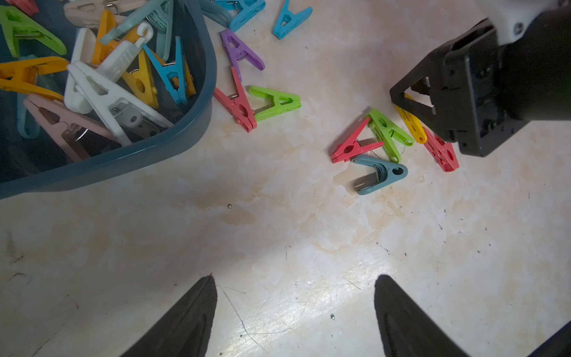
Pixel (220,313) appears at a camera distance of 17.2 centimetres.
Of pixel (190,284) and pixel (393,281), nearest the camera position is pixel (393,281).
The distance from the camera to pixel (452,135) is 15.8 centimetres.
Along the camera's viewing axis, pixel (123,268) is 16.3 centimetres out.
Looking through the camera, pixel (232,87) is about 19.6 centimetres away.
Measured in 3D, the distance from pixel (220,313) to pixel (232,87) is 17.9 centimetres.
